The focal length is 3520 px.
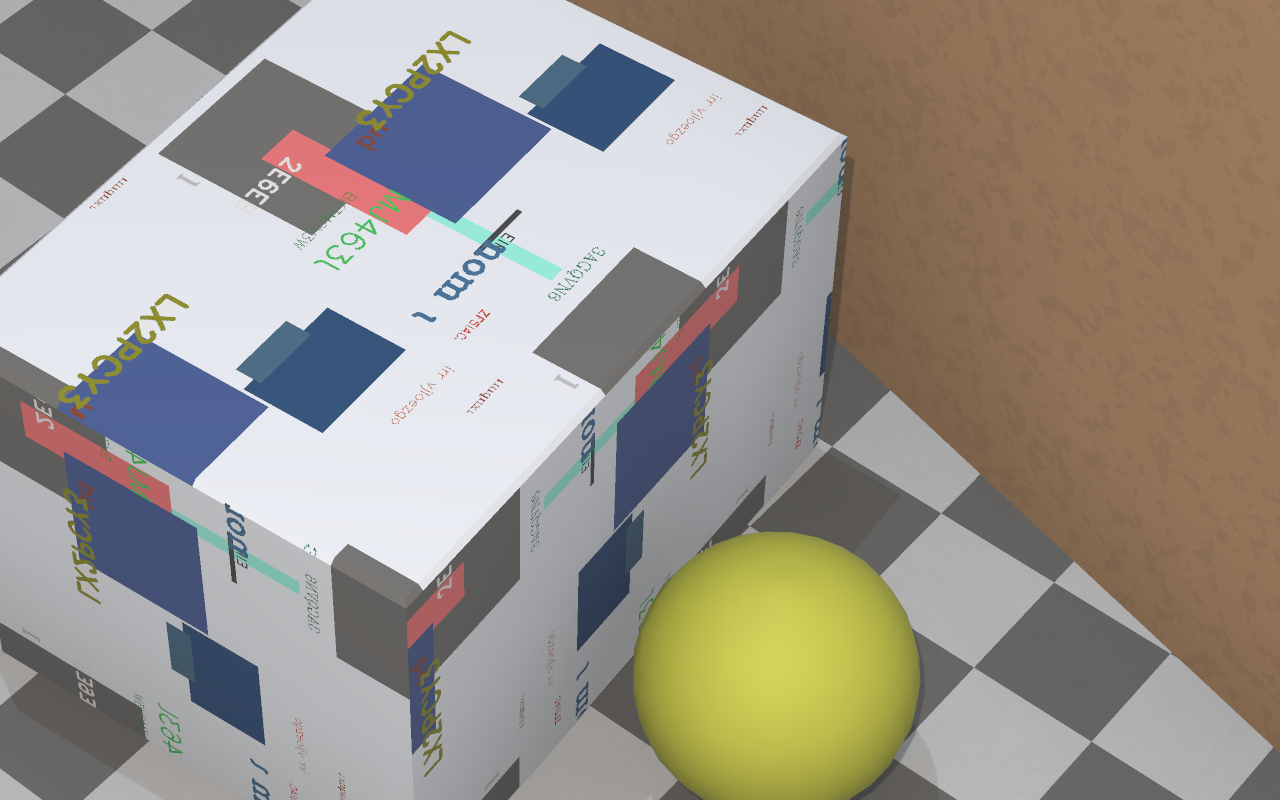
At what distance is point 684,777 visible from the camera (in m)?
0.480

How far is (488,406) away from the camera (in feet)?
1.494

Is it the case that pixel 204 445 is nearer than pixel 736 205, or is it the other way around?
pixel 204 445

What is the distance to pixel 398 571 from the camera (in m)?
0.437

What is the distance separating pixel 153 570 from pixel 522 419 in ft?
0.180

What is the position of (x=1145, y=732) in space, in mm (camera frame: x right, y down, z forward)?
(73, 48, 507)

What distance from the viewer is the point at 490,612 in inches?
18.04

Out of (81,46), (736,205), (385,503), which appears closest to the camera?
(385,503)

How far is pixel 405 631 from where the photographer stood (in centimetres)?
43.8

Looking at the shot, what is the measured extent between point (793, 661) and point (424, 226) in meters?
0.077

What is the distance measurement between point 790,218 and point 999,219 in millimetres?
34

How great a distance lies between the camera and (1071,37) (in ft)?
1.529

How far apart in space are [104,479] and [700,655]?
0.082 metres

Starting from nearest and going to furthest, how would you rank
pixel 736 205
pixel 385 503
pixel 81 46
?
pixel 385 503 → pixel 736 205 → pixel 81 46

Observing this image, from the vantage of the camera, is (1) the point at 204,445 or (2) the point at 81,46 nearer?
(1) the point at 204,445

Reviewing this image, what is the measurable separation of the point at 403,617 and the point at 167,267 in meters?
0.066

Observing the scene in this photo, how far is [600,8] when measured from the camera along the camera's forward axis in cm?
57.0

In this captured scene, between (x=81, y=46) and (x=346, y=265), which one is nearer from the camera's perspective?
(x=346, y=265)

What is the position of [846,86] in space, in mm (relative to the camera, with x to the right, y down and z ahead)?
(30, -46, 518)

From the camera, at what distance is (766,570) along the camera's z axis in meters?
0.474

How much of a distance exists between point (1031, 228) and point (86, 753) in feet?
0.502

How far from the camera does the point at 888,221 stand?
0.526 m

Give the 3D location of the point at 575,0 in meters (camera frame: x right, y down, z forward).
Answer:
(-0.011, -0.065, 0.575)
